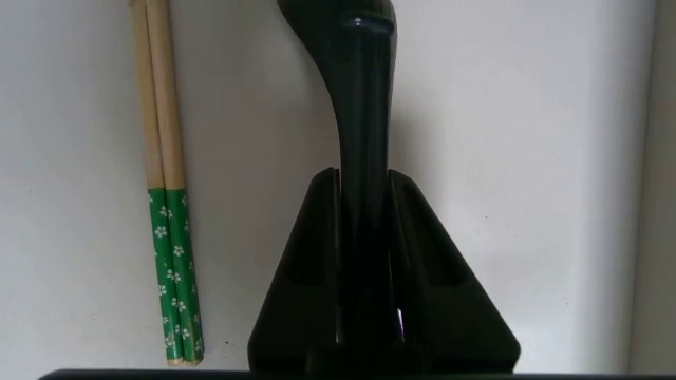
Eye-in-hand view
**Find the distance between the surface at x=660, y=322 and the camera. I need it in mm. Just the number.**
168

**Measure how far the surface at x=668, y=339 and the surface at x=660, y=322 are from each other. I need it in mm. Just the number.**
8

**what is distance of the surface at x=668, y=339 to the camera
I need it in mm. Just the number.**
166

